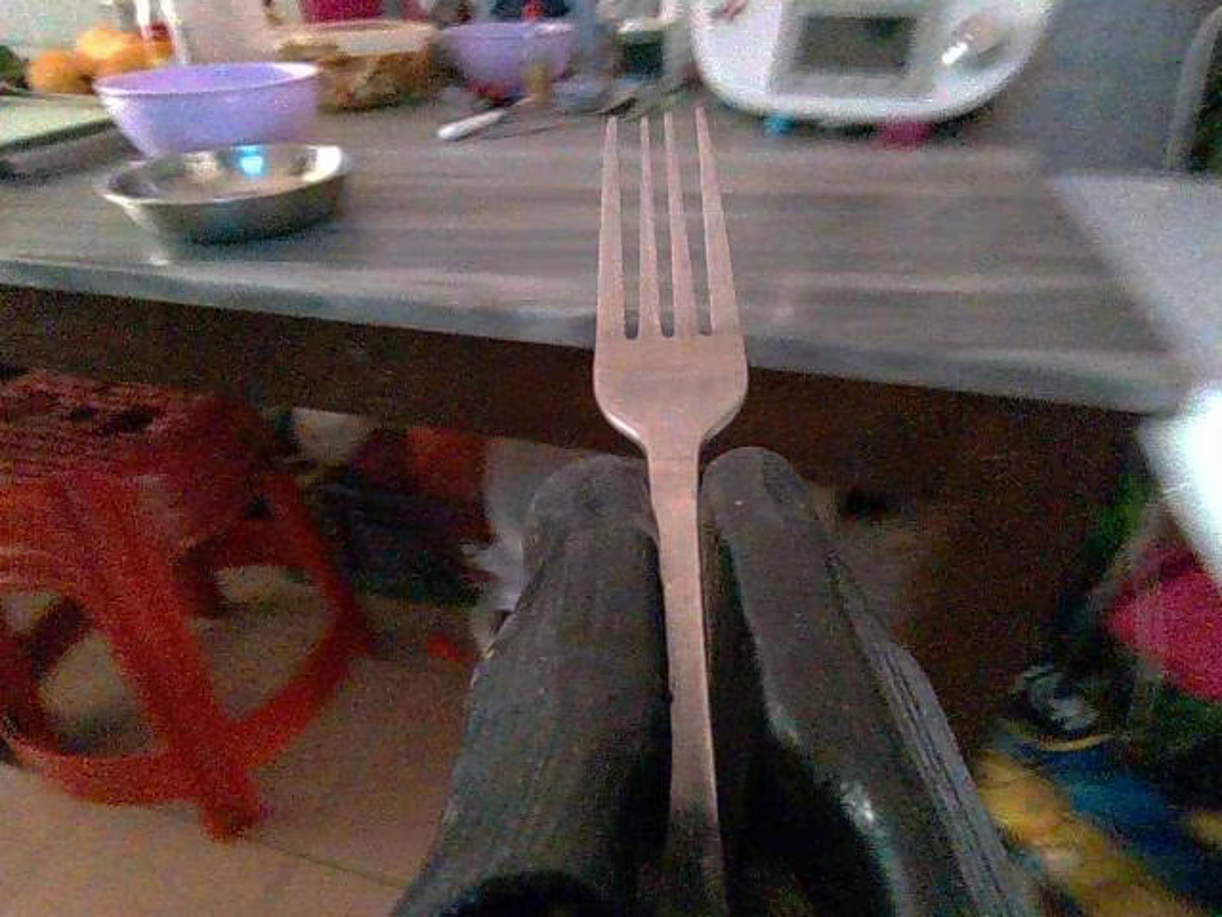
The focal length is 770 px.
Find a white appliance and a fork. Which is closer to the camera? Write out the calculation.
White appliance: at (846, 62), depth ≈ 60.6 cm
Fork: at (669, 390), depth ≈ 11.9 cm
Compare the depths: 11.9 < 60.6
Answer: fork
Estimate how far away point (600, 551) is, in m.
0.07
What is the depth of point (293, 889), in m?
0.84
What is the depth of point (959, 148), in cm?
57.5
